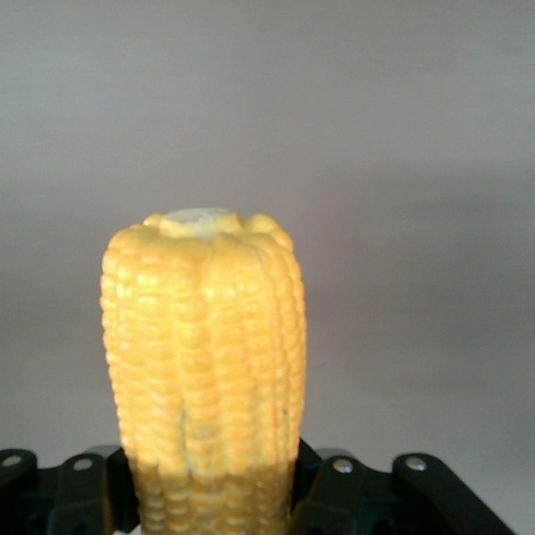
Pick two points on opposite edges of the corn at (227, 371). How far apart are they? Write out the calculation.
Actual size ≈ 5.5 cm
Edge pixels: (109, 371), (304, 371)
Size in the image = 304 - 109 = 195 px
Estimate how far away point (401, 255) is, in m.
0.350
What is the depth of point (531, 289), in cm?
35.5
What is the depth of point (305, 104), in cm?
31.6
